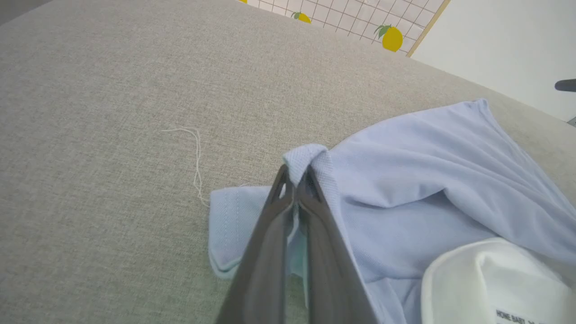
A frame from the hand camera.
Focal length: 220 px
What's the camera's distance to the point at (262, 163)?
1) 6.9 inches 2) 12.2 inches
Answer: 1)
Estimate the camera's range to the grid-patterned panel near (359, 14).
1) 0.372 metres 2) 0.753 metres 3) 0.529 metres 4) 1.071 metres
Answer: 2)
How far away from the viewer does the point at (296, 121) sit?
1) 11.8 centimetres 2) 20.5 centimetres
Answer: 2)
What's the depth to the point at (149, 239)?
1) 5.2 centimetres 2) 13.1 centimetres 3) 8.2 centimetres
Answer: 2)
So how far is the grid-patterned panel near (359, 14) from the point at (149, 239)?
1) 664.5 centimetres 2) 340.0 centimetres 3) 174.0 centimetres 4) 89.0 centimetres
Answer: 4)
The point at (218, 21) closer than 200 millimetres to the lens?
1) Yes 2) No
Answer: 2)
